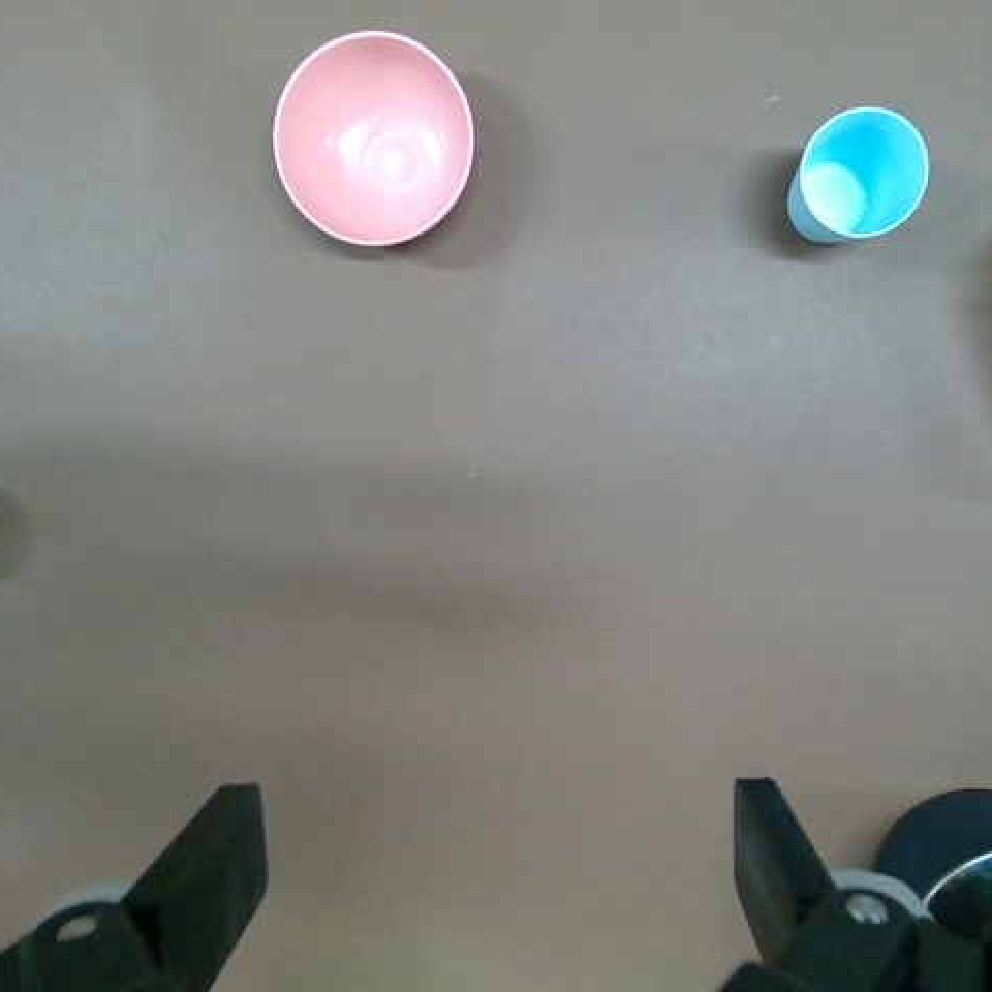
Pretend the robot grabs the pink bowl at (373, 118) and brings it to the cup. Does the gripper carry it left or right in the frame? right
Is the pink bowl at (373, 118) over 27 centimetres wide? no
